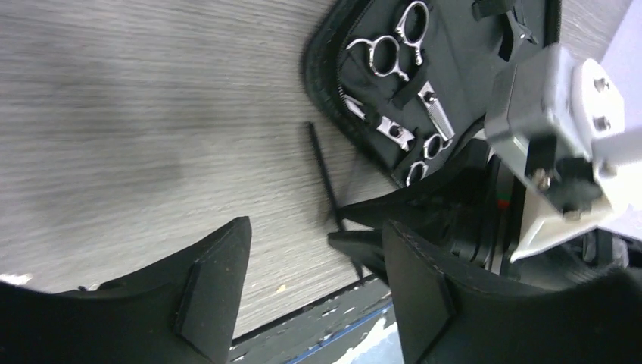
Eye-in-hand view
Query: camera to the surface at [388, 184] distance pls
Measure in millimeters. No need to be exact.
Result: 285
Query: depth check: the surface at [181, 183] vs the surface at [470, 334], which is farther
Result: surface at [181, 183]
Query: What is the true 3D distance from the surface at [388, 184] to the surface at [181, 183] (millimeters)? No need to be exact.
Result: 178
